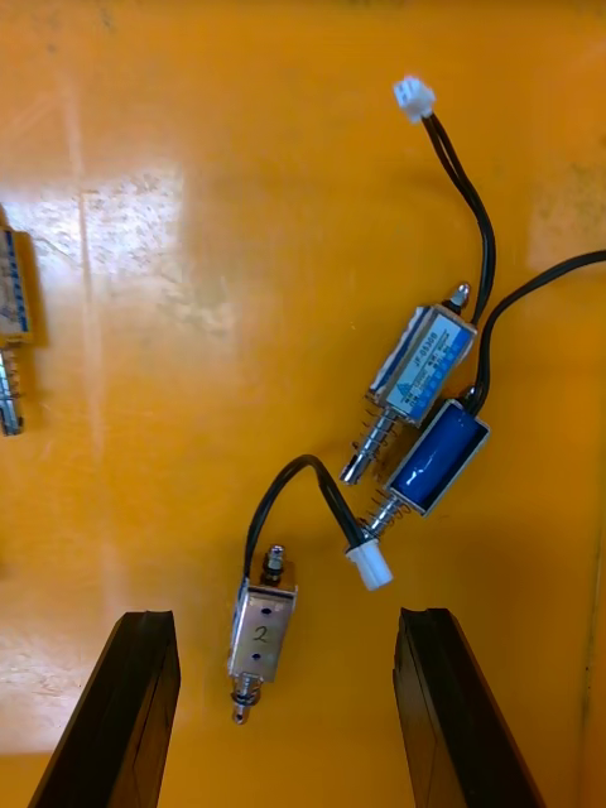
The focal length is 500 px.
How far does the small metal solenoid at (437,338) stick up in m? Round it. approximately 0.02 m
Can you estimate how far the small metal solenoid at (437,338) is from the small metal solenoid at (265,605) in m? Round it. approximately 0.08 m
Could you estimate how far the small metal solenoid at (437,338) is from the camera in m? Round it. approximately 0.12 m
